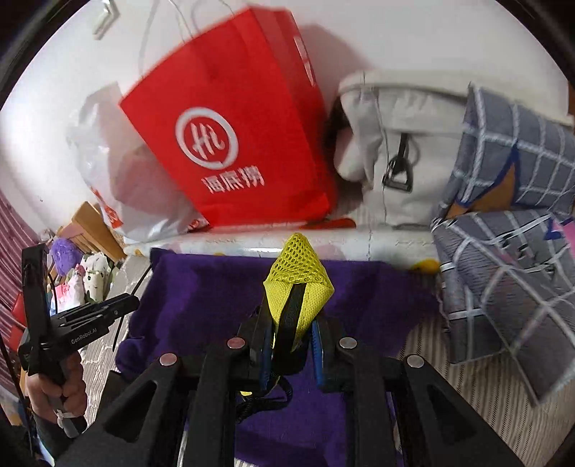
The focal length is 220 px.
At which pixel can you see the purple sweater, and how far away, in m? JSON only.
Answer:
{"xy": [201, 287], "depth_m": 0.291}

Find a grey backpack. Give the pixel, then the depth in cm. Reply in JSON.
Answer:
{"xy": [406, 155], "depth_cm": 18.4}

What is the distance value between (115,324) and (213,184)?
0.352 m

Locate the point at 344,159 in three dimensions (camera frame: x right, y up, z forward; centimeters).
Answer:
(6.1, 9.8, 23.8)

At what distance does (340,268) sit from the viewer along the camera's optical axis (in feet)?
0.690

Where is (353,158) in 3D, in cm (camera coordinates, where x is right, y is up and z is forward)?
(7.0, 9.8, 23.1)

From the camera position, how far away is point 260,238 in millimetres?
264

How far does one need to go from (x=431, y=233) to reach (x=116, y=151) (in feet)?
1.465

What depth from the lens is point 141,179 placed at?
0.980 ft

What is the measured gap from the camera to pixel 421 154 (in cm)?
17.3

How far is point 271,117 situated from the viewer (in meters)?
0.190

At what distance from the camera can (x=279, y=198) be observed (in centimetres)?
27.4

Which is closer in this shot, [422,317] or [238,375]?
[238,375]

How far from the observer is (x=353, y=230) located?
230 mm

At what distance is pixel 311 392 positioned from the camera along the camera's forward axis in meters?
0.167

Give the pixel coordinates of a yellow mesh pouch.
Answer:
[297, 277]

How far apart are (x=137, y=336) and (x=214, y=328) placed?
0.448ft

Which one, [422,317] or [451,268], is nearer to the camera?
[451,268]

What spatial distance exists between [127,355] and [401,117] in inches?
17.47

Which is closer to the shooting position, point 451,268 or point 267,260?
point 451,268
